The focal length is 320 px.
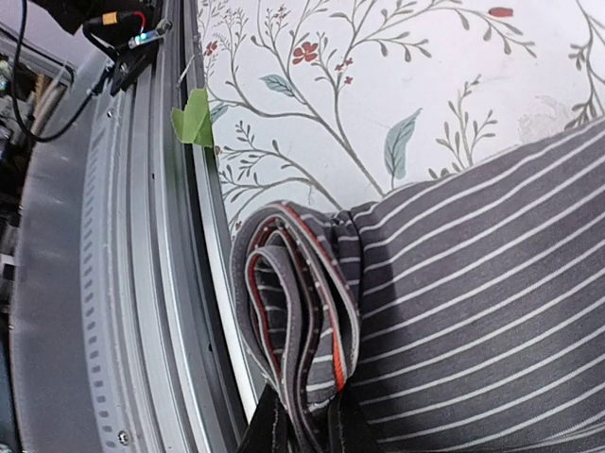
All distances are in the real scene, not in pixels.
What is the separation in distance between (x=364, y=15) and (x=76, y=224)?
0.291 m

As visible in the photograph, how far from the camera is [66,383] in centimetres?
21.1

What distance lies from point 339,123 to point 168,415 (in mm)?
165

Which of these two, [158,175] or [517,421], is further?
[158,175]

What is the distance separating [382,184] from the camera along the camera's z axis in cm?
11.0

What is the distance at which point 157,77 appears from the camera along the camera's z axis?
0.234 metres

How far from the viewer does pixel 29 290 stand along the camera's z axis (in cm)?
33.3

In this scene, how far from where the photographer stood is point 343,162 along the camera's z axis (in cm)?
12.1

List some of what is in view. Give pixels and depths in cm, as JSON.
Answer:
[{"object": "bench", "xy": [398, 66], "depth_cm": 11.8}]

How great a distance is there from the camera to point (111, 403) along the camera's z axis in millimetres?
165

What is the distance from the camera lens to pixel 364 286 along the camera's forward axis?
95 mm

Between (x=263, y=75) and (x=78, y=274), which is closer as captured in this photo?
(x=263, y=75)

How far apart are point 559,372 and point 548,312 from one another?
0.055 feet

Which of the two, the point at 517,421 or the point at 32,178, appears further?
the point at 32,178

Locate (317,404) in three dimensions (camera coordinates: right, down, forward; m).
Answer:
(0.003, 0.047, 0.075)

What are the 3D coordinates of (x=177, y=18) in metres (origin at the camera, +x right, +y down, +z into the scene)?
(-0.134, -0.218, 0.275)

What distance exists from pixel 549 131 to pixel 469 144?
30 millimetres

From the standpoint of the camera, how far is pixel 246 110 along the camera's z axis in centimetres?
15.8
